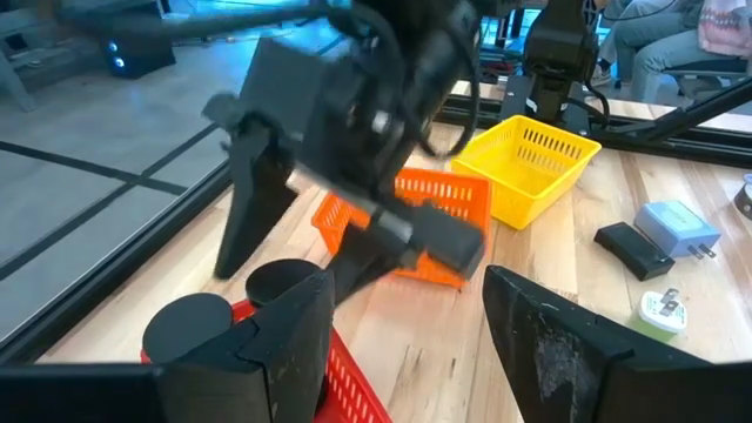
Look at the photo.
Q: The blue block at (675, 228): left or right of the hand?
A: right
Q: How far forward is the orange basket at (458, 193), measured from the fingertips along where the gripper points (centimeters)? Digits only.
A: 28.4
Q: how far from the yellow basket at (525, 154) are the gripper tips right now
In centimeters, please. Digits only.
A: 44.5
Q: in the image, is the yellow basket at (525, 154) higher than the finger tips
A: yes
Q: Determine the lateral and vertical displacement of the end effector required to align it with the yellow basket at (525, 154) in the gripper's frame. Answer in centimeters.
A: 18.3 to the right, 4.0 down
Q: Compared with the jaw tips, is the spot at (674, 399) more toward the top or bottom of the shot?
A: bottom
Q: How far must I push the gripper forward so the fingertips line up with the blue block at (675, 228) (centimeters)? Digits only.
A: 24.8
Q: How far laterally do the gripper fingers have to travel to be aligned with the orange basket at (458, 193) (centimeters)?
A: 7.2 to the right
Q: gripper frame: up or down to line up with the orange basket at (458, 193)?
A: down
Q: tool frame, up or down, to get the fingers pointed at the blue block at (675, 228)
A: down
